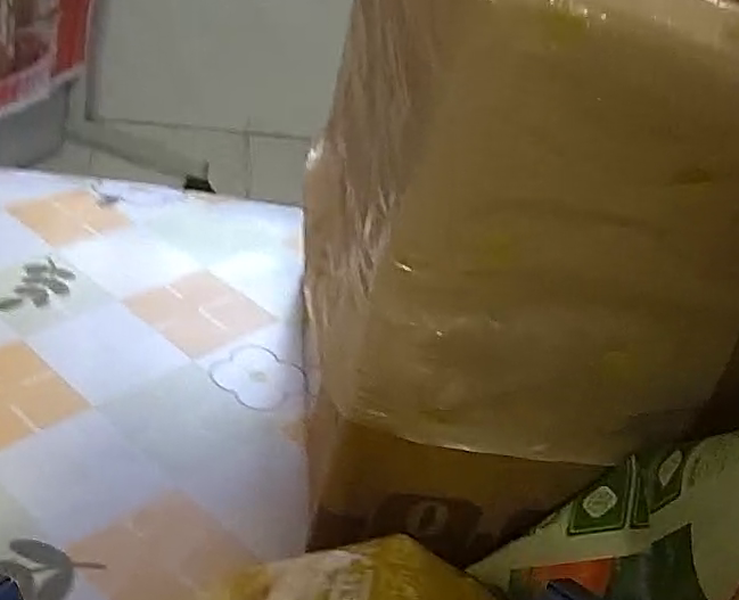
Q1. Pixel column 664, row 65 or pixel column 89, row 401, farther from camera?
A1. pixel column 89, row 401

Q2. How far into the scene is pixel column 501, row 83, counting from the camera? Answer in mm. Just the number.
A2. 190

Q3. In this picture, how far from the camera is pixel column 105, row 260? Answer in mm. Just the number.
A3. 428

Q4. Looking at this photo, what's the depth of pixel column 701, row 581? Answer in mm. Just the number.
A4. 195

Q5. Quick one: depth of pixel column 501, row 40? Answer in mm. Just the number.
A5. 184

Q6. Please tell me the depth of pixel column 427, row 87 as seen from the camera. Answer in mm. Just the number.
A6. 200

